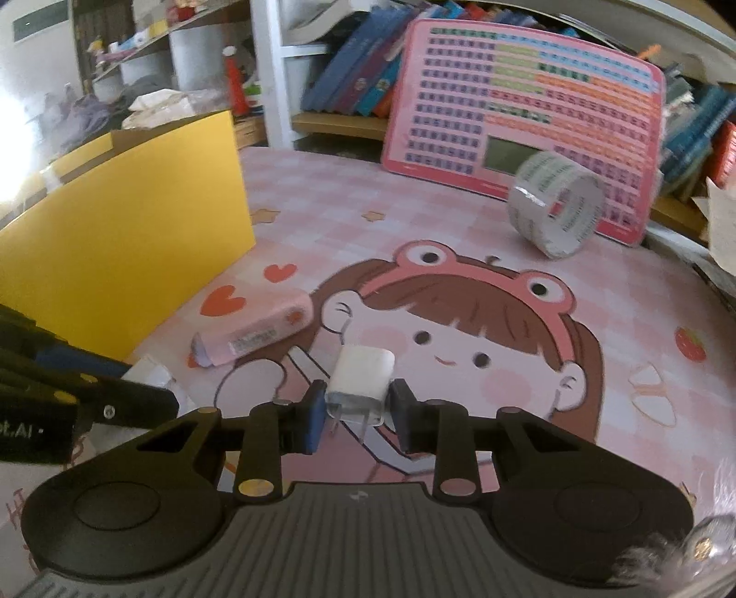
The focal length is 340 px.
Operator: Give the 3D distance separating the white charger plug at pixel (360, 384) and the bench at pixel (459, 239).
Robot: Approximately 7.4 inches
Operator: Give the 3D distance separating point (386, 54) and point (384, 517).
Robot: Approximately 21.0 inches
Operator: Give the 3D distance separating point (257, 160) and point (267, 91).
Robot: Approximately 4.8 inches
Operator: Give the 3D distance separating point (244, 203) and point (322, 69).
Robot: Approximately 17.2 inches
